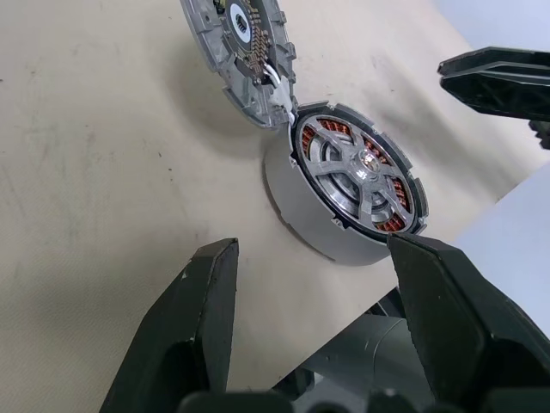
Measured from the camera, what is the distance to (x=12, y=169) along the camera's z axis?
113mm

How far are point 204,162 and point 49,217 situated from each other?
0.067 metres

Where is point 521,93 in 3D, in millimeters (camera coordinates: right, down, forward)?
(138, -66, 190)

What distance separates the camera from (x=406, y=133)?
29.5 centimetres

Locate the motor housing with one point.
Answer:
(296,211)

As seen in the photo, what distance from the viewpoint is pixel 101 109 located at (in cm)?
14.1

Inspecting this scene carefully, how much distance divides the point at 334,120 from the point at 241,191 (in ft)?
0.250

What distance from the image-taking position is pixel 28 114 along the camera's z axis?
0.407 ft

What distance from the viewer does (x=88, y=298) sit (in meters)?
0.107

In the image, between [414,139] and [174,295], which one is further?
[414,139]

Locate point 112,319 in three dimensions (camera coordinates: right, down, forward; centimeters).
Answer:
(-5.3, 3.6, 10.7)

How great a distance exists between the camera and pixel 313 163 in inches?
6.29

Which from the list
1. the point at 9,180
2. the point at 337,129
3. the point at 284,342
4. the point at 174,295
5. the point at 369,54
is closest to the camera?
the point at 174,295

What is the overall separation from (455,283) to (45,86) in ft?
0.517

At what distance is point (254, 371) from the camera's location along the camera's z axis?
125 mm

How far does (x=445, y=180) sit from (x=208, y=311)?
0.281 meters

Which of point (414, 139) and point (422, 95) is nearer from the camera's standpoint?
point (414, 139)

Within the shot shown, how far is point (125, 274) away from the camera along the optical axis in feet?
0.380
